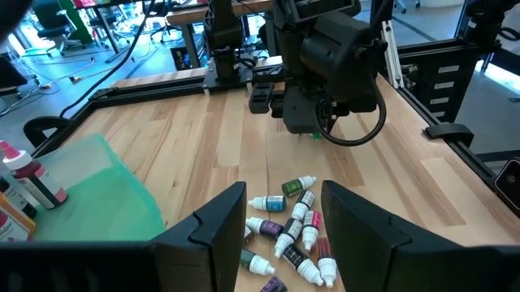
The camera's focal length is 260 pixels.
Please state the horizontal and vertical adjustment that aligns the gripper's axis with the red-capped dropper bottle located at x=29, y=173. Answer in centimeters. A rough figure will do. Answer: It's 34 centimeters to the left and 10 centimeters down.
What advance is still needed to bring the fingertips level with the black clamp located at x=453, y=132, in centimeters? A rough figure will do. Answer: Around 29 centimeters forward.
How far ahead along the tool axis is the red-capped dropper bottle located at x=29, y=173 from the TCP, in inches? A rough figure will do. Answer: 9 inches from the fingertips.
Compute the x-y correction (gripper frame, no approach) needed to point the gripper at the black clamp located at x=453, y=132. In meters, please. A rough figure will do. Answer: To line the gripper up with the black clamp located at x=453, y=132 in its own frame, it should move 0.28 meters to the right and 0.06 meters down.
